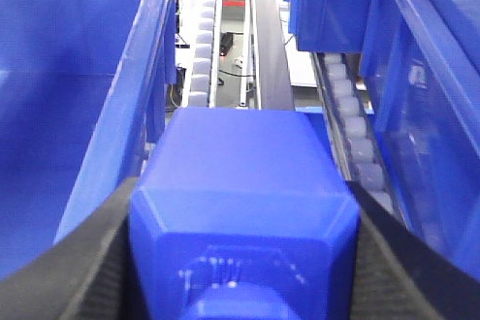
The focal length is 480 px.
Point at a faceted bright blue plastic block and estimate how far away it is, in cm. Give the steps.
Location: (244, 214)
Opposite edges: (130, 225), (356, 225)
Apparent size = 356 - 130 = 226 px
Real size ≈ 4.3 cm
Distance from the camera = focal length · real size / apparent size = 480 · 4.3 / 226 = 9.1 cm
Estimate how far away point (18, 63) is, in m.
0.55
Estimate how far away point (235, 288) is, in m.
0.08
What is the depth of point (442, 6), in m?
0.37
